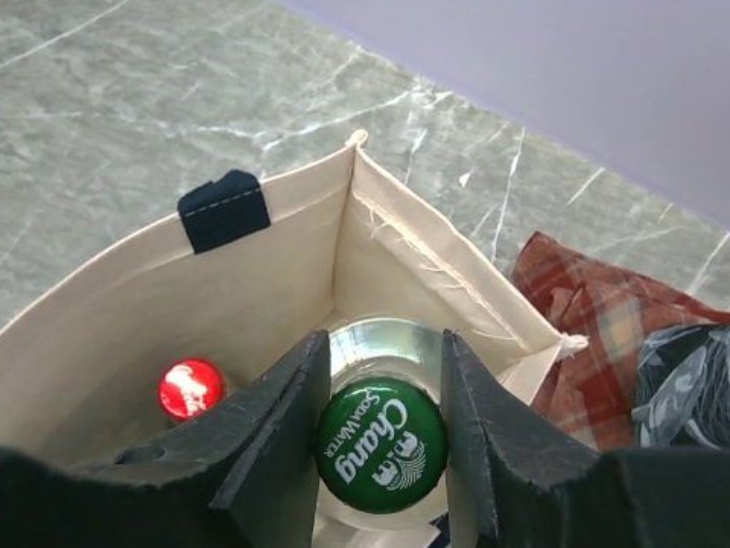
Would you say the green-capped bottle at (x=382, y=445) sits under 2 in away from the camera? no
Which is further into the scene, the surface at (x=257, y=443) or the red plaid cloth at (x=601, y=323)? Use a full sentence. Depth comparison of the surface at (x=257, y=443) and the red plaid cloth at (x=601, y=323): the farther is the red plaid cloth at (x=601, y=323).
Between the surface at (x=720, y=420) and the surface at (x=644, y=430), which is further from where the shot was taken? Use a full sentence. Between the surface at (x=644, y=430) and the surface at (x=720, y=420), the more distant from the lens is the surface at (x=644, y=430).
The surface at (x=435, y=122) is how far from the camera? Use a full sentence. Along the camera's viewing axis, the surface at (x=435, y=122) is 23.7 in out.
